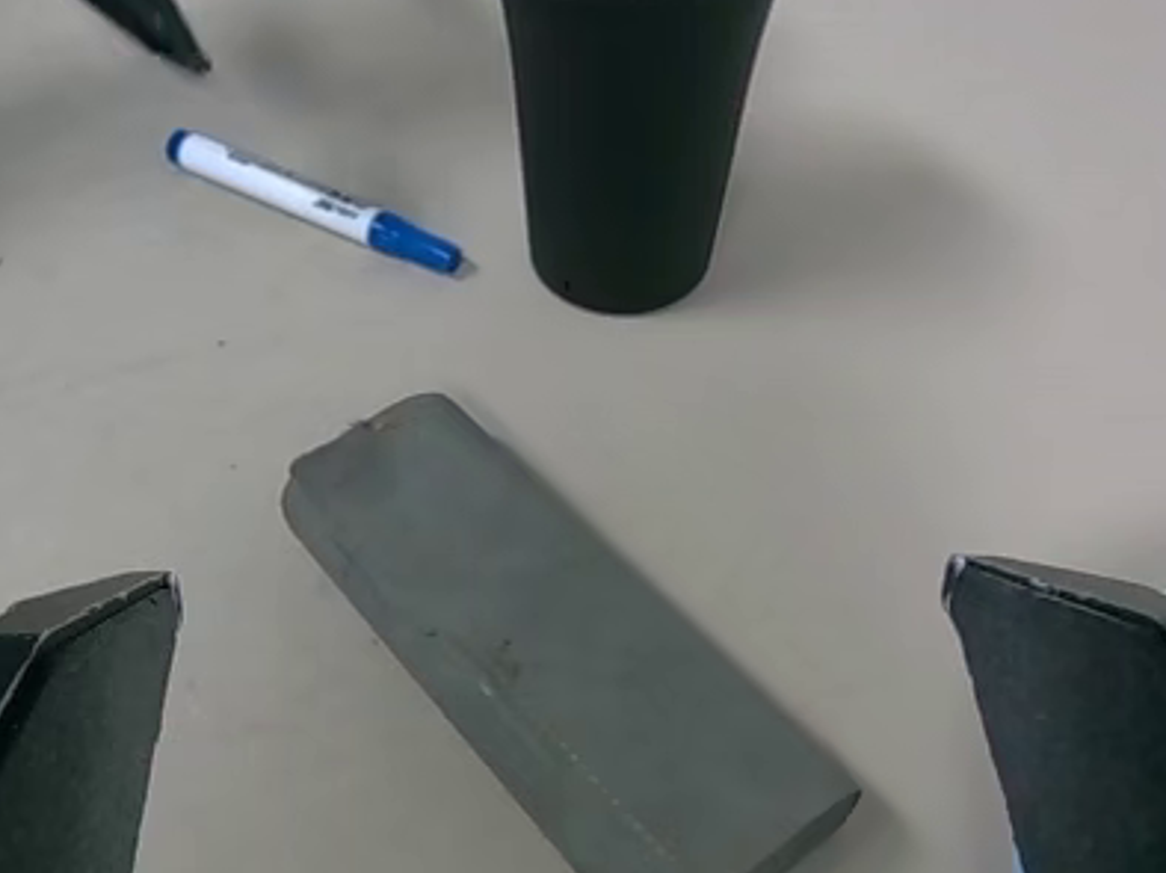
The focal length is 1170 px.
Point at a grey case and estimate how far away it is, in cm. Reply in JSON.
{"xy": [664, 776], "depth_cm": 24.9}
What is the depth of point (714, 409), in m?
0.344
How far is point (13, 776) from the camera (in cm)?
7.0
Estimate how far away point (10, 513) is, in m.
0.343
